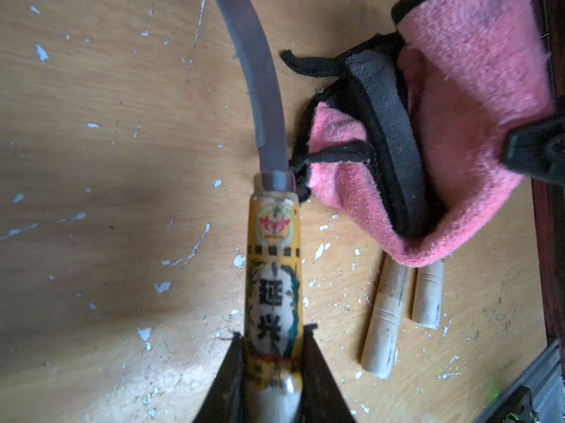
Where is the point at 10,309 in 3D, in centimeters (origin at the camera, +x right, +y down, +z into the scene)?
(-12.9, 4.4, 10.4)

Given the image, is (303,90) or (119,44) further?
(303,90)

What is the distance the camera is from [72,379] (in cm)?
11.4

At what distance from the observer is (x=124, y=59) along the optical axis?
0.14 metres

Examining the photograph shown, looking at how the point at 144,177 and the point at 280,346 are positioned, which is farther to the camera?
the point at 144,177

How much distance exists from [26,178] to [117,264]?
5.8 cm

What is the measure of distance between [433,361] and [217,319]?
0.27 m

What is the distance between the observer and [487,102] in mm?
132

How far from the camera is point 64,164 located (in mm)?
119

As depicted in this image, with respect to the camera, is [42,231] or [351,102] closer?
[42,231]

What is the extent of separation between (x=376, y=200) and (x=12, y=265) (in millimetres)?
205

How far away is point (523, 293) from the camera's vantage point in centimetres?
45.4

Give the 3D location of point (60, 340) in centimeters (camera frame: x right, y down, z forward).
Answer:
(-11.3, 6.1, 11.3)

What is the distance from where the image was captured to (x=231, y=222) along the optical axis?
0.17 meters

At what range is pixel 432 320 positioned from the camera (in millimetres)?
248

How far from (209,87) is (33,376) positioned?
0.589ft

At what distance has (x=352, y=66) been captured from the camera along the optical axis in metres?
0.17
